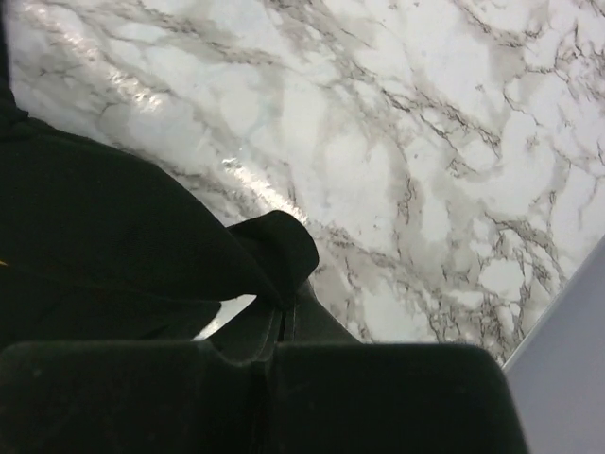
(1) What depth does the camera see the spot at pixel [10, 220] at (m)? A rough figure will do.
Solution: About 0.20 m.
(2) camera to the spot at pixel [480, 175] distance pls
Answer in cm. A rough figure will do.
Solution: I'd say 34 cm.
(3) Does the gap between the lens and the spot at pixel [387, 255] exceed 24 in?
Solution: no
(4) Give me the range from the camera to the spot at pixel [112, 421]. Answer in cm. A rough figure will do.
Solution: About 3 cm from the camera.
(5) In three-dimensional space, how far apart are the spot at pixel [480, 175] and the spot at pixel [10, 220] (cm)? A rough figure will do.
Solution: Roughly 35 cm in a straight line.
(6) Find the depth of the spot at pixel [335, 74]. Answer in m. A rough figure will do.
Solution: The spot at pixel [335, 74] sits about 0.29 m away.
